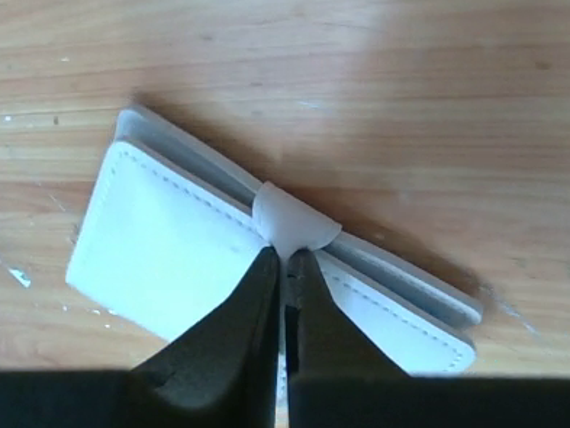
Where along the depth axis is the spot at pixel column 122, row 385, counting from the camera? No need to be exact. It's about 3 centimetres away.
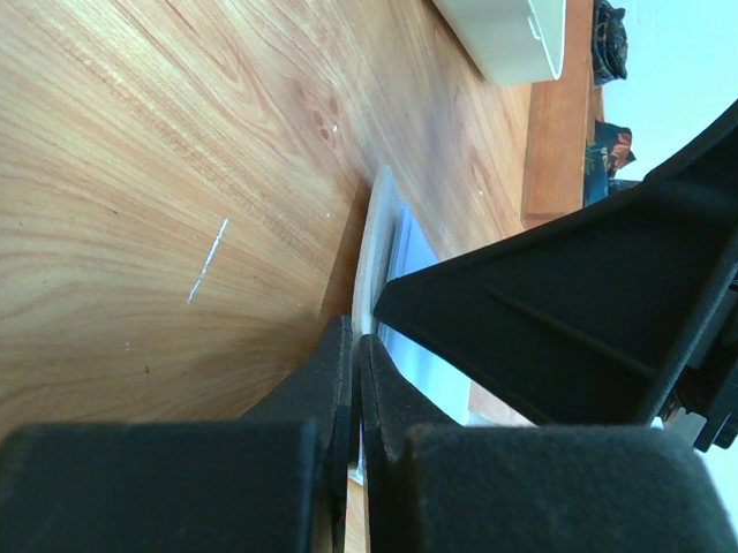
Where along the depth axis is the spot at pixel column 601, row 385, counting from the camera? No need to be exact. It's about 12 centimetres away.
